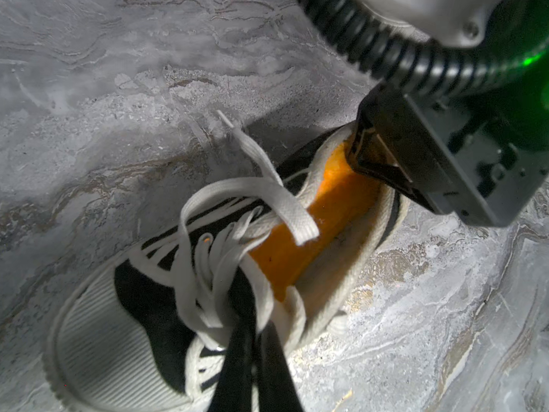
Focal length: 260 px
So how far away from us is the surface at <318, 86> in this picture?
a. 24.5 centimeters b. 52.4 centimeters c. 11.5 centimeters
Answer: a.
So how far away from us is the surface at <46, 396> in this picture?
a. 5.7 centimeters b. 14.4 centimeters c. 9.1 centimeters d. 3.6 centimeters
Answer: b.
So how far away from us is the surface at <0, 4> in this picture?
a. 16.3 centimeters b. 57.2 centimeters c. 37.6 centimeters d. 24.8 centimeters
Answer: a.
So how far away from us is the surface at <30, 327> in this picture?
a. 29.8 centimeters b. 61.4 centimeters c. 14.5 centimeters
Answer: c.
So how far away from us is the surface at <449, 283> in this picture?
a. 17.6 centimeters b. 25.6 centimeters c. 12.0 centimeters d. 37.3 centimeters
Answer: b.
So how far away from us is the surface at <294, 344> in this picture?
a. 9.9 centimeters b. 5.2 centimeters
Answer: a.
